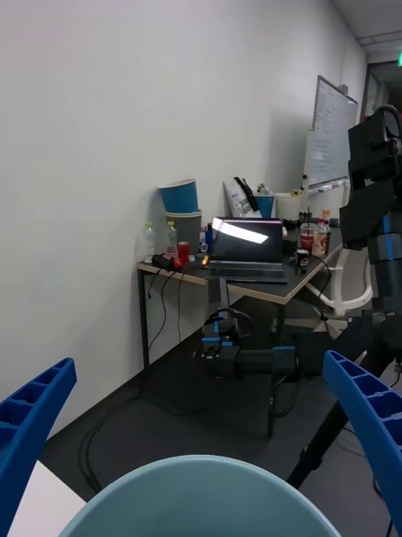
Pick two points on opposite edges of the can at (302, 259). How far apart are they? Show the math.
Real size ≈ 11.0 cm
Endpoints: (302, 249), (302, 273)
Size in pixels = 273 - 249 = 24 px
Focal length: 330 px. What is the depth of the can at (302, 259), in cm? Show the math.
Distance from the camera = focal length · real size / size in pixels = 330 · 11.0 / 24 = 151.2 cm
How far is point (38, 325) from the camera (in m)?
1.29
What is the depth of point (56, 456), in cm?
137.3
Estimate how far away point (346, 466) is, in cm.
137.4
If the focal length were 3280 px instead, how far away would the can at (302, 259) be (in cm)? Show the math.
Distance from the camera = focal length · real size / size in pixels = 3280 · 11.0 / 24 = 1503.3 cm
